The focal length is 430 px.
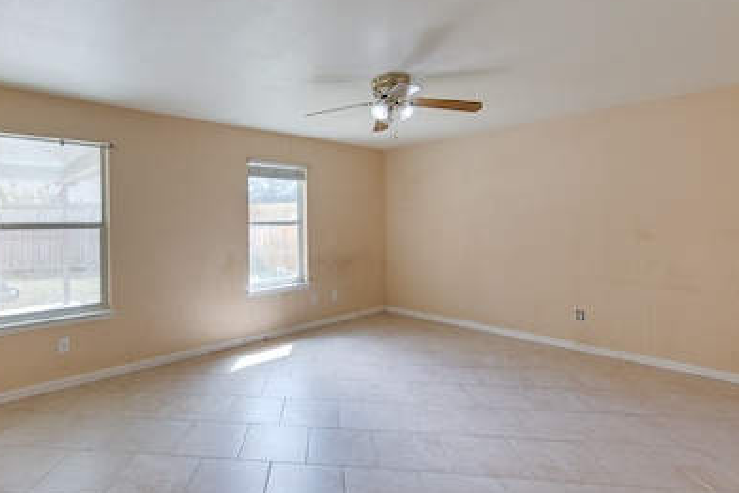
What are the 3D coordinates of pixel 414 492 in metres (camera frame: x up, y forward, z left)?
(-1.23, 2.33, -0.18)

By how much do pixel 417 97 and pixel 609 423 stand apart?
2.56 m

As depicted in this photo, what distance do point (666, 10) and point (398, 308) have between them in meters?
4.56

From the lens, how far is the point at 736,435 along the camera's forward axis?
3289 mm

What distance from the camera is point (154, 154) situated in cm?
365

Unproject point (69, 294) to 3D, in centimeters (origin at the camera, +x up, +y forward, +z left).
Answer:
(-42, 317, 254)

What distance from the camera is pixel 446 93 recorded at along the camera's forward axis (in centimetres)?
370

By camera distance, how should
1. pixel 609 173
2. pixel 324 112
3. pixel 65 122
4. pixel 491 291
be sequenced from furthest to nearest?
pixel 491 291 > pixel 609 173 > pixel 324 112 > pixel 65 122

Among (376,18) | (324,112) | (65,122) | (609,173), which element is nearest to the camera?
(376,18)

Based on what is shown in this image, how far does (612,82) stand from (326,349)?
341cm

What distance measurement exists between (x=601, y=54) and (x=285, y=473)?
3236 millimetres

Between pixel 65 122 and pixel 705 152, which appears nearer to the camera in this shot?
pixel 65 122

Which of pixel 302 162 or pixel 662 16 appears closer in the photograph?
pixel 662 16

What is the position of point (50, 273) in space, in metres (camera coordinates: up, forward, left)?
(-0.23, 3.04, 2.62)

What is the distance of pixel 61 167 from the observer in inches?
121

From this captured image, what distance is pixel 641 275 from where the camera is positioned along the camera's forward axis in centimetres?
468

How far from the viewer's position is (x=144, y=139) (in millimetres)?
3563

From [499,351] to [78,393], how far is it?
3.96m

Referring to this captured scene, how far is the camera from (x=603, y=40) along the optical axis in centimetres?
288

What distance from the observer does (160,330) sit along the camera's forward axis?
3.78 metres

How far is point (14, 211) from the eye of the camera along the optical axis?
279cm

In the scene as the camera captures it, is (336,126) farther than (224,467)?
Yes

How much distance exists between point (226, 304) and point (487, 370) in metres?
2.59
